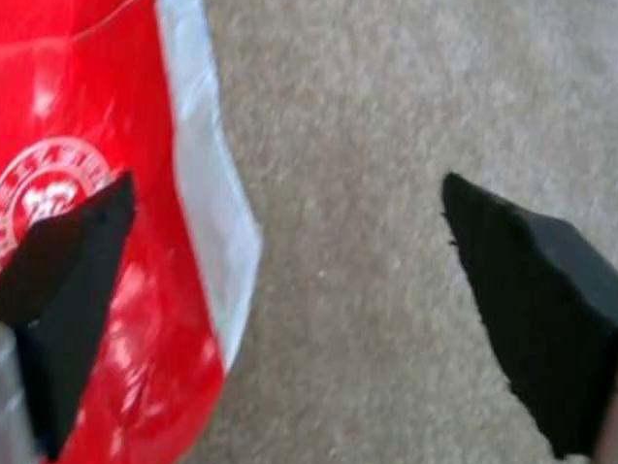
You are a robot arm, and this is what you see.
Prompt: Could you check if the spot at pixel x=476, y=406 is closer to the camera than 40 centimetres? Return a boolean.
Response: True

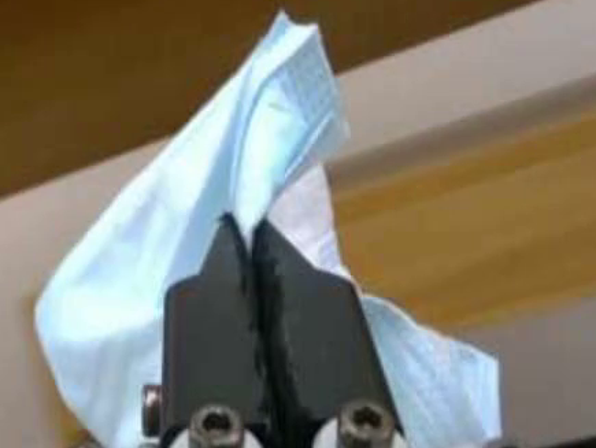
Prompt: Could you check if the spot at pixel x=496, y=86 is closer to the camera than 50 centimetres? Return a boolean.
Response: False

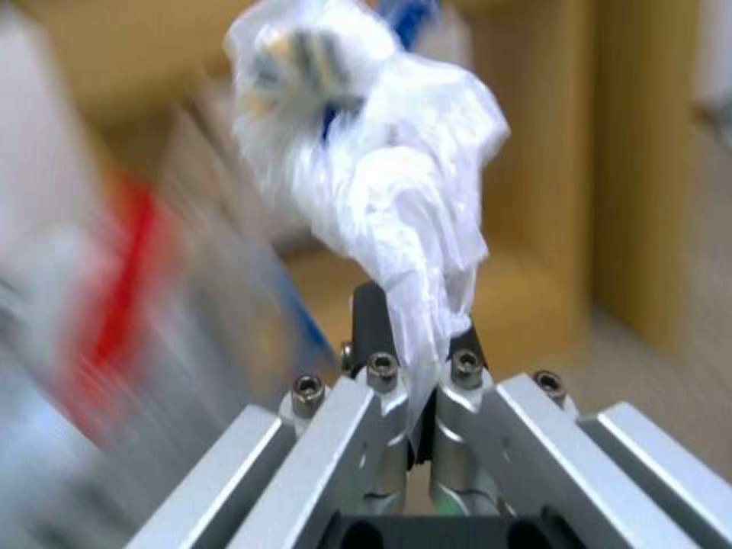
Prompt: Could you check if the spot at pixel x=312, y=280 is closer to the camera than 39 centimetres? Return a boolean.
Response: False

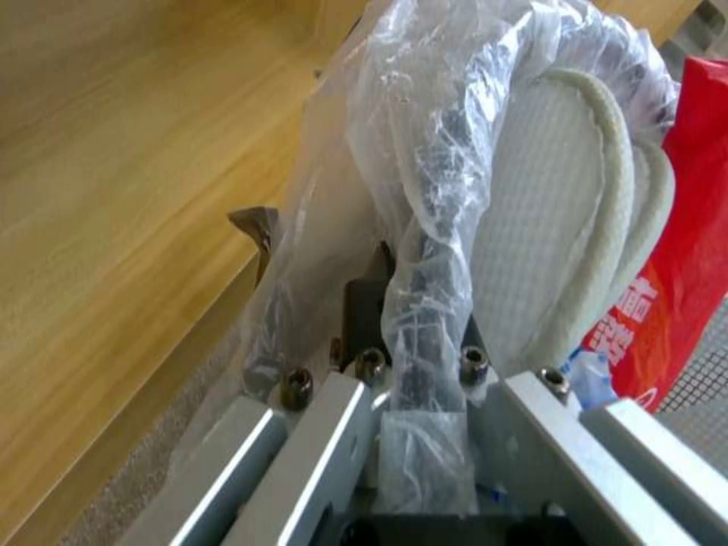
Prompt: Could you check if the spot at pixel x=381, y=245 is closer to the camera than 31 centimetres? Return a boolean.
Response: True

